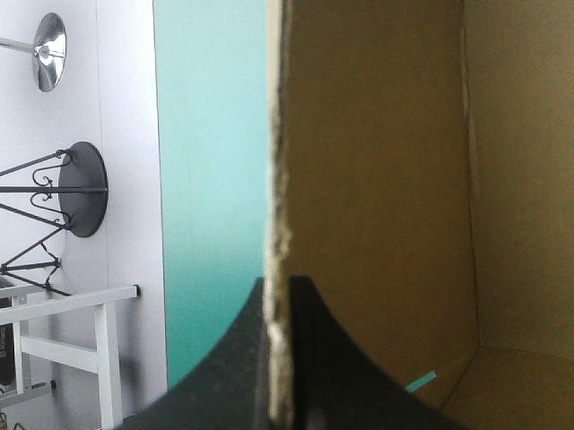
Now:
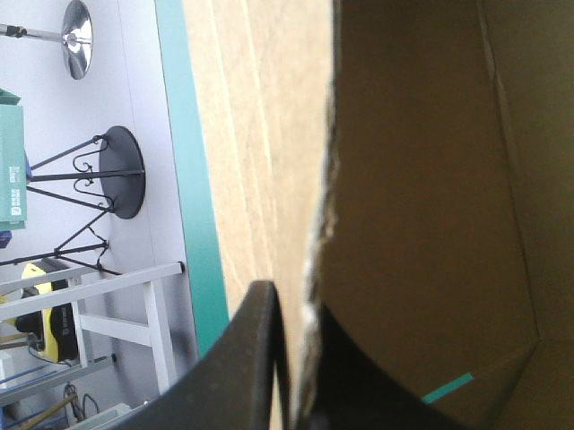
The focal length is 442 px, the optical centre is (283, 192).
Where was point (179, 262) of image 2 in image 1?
[135, 286]
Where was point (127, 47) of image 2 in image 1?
[103, 66]
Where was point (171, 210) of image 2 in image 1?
[133, 232]
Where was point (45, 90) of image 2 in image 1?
[8, 99]
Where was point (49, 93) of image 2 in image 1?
[13, 103]
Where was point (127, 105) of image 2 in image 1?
[97, 122]
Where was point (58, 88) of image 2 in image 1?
[23, 99]
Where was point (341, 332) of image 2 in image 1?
on the gripper
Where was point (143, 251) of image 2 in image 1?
[97, 272]
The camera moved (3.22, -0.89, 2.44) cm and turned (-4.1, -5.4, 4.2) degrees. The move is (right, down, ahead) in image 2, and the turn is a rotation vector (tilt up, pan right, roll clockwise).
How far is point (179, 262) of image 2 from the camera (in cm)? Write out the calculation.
In image 1: (135, 286)
Lens distortion: small
With the camera's turn undone = (135, 286) rotated by (4.1, 5.4, -4.2) degrees = (187, 260)
Parallax in x = 187 - 179 = 8 px, too small to triangulate
Depth by eye ≈ 174.3 cm
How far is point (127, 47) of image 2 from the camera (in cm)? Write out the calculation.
In image 1: (103, 66)
Lens distortion: small
With the camera's turn undone = (103, 66) rotated by (4.1, 5.4, -4.2) degrees = (137, 48)
Parallax in x = 137 - 127 = 10 px
Pixels from centre = 137 - 283 = -146 px
Depth = (focal length × move right - pixels from centre × move ahead) / parallax = (442 × 3.22 - (-146) × 2.44) / 10 = (1423.24 - (-356.24)) / 10 = 1779.48 / 10 = 177.9 cm
